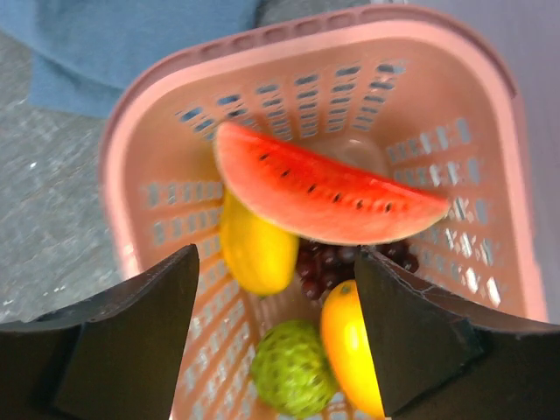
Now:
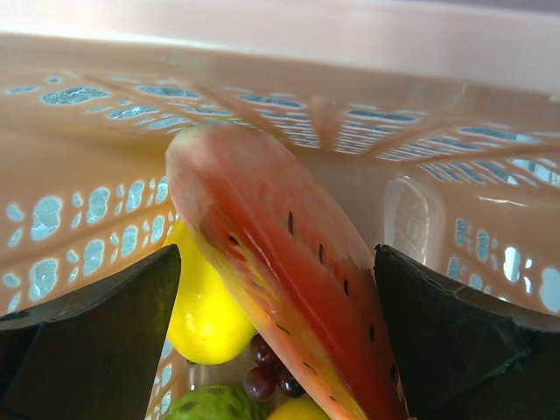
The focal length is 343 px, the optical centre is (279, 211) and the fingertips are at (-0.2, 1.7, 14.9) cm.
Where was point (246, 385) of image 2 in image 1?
[304, 294]
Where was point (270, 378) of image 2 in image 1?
[317, 284]
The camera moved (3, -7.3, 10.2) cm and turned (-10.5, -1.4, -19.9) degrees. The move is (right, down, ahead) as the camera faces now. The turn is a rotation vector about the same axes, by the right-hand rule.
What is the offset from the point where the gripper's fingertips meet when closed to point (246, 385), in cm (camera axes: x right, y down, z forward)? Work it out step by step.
Match in image 1: (304, 294)
Lens distortion: small
Without the rotation = (304, 294) rotated by (10.5, 1.4, 19.9) degrees = (293, 236)
Shift in y = 236 - 385 = -149 px
Pixels from centre = 236 - 211 = 25 px
Depth = (focal length * move down - pixels from centre * move ahead) / shift = (343 * (-7.3) - 25 * 10.2) / (-149) = (-2503.9 - 255) / (-149) = -2758.9 / (-149) = 18.5 cm
Right of the camera = (x - centre x) * depth / focal length = (246 - 279) * 18.5 / 343 = -1.8 cm
Down from the camera = (y - centre y) * depth / focal length = (385 - 211) * 18.5 / 343 = 9.4 cm
From the fingertips = (right, down, depth) - fingertips = (-1.8, 9.4, 18.5) - (-0.2, 1.7, 14.9) = (-1.6, 7.7, 3.6) cm
Between the fingers? no
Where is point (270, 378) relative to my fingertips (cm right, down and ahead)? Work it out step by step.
Match in image 1: (317, 284)
Lens distortion: small
Without the rotation = (317, 284) rotated by (10.5, 1.4, 19.9) degrees = (308, 231)
Shift in y = 231 - 378 = -147 px
Pixels from centre = 231 - 211 = 20 px
Depth = (focal length * move down - pixels from centre * move ahead) / shift = (343 * (-7.3) - 20 * 10.2) / (-147) = (-2503.9 - 204) / (-147) = -2707.9 / (-147) = 18.4 cm
Right of the camera = (x - centre x) * depth / focal length = (270 - 279) * 18.4 / 343 = -0.5 cm
Down from the camera = (y - centre y) * depth / focal length = (378 - 211) * 18.4 / 343 = 9.0 cm
From the fingertips = (right, down, depth) - fingertips = (-0.5, 9.0, 18.4) - (-0.2, 1.7, 14.9) = (-0.3, 7.3, 3.5) cm
Between the fingers? no
